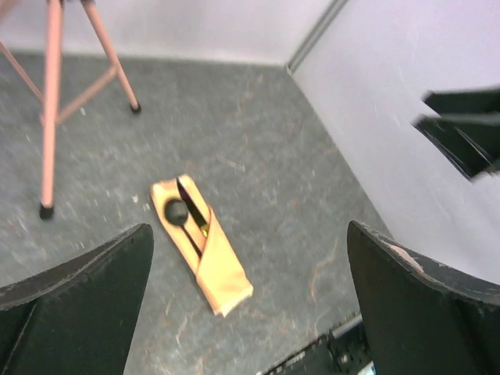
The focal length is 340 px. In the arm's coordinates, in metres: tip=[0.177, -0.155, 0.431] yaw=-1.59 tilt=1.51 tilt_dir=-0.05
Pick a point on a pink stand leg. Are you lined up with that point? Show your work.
Pink stand leg: pixel (51, 121)
Where the gripper would land if it went straight down: (109, 364)
Gap right in the image ≈ -0.152 m
Gap up in the image ≈ 0.253 m
Image right, in the arm's axes = (cos(yaw), sin(yaw)) = (cos(-1.59), sin(-1.59)) = (-0.019, -1.000)
Image up, in the arm's axes = (-sin(yaw), cos(yaw)) = (1.000, -0.019)
Move = gap right * image right + gap up * image up = -0.152 * (-0.019, -1.000) + 0.253 * (1.000, -0.019) = (0.256, 0.147) m
Goal = tip + move = (0.177, -0.155) + (0.256, 0.147) = (0.433, -0.008) m
Distance to move = sqrt(0.256^2 + 0.147^2) = 0.295 m
Lined up (within 0.02 m)? 0.295 >= 0.02, so no
